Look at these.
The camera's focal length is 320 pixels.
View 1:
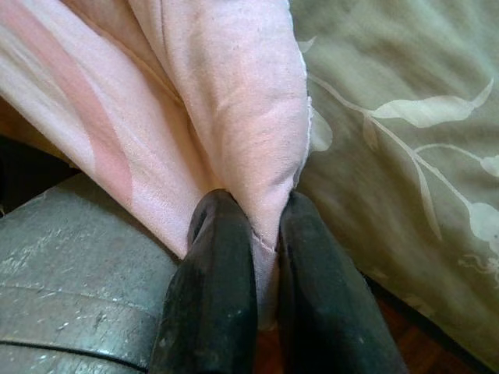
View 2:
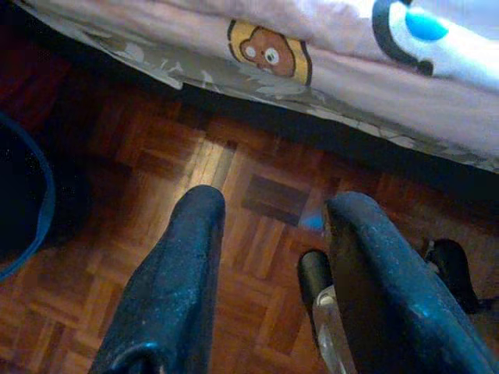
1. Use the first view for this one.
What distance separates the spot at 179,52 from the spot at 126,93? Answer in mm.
35 mm.
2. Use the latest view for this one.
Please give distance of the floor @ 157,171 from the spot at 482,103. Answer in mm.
604 mm.
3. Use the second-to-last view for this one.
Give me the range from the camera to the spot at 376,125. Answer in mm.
170 mm.
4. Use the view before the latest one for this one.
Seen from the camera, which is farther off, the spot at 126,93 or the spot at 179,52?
The spot at 126,93.
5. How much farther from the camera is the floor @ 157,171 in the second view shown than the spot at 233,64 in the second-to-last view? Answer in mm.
607 mm.
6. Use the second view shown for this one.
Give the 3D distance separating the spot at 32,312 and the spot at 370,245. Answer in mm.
867 mm.
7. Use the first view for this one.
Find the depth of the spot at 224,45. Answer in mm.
98 mm.
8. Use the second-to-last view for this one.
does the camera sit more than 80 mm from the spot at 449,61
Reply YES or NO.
YES.
